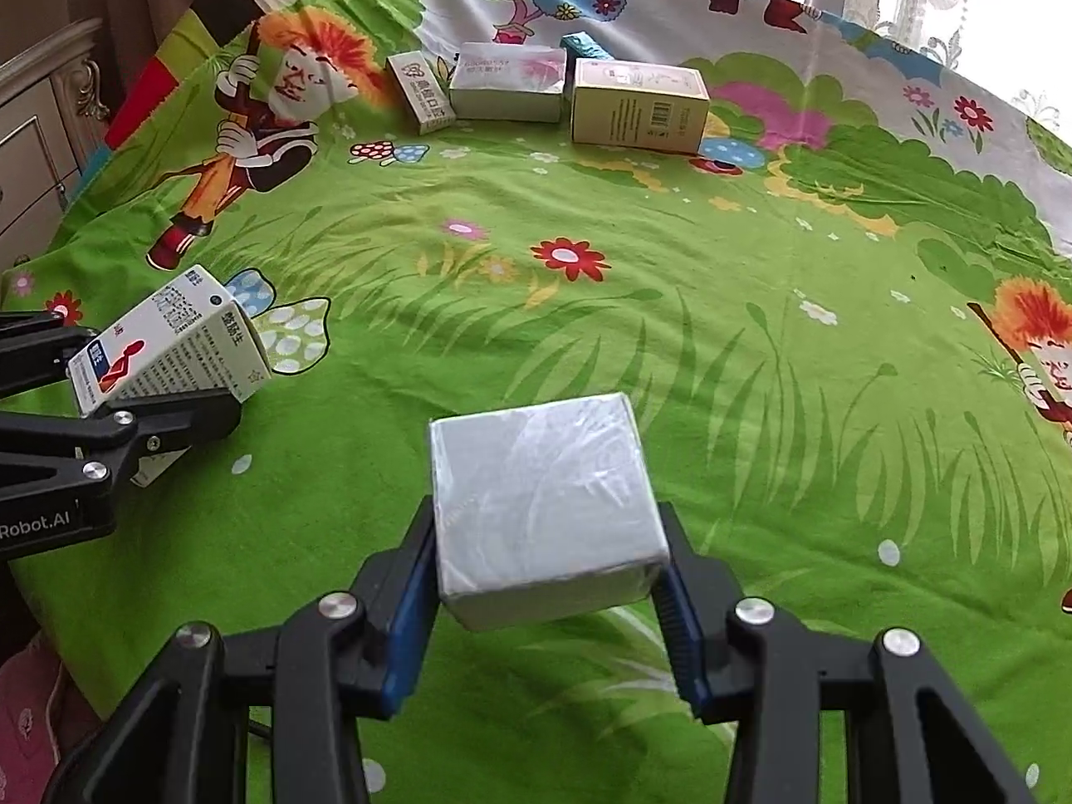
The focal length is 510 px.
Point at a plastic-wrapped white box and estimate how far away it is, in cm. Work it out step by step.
Location: (548, 526)
Edge pixels: (436, 528), (652, 495)
Size in the image = sqrt((652 - 436)**2 + (528 - 495)**2) = 219 px
True size ~ 4.2 cm
Depth = focal length * true size / size in the image = 510 * 4.2 / 219 = 9.8 cm
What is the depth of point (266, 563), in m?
0.135
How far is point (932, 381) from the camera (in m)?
0.199
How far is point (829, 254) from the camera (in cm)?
26.5
